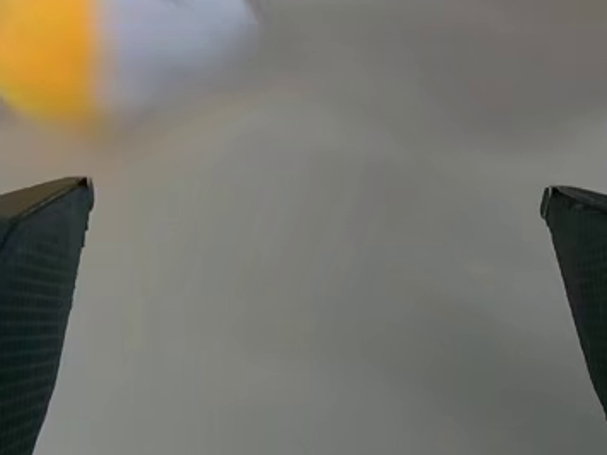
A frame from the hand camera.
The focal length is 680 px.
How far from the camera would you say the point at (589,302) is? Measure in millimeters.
About 94mm.
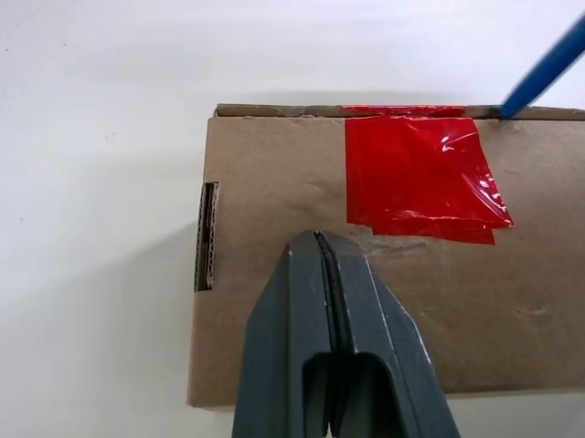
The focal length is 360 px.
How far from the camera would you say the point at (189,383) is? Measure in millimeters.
About 85mm.
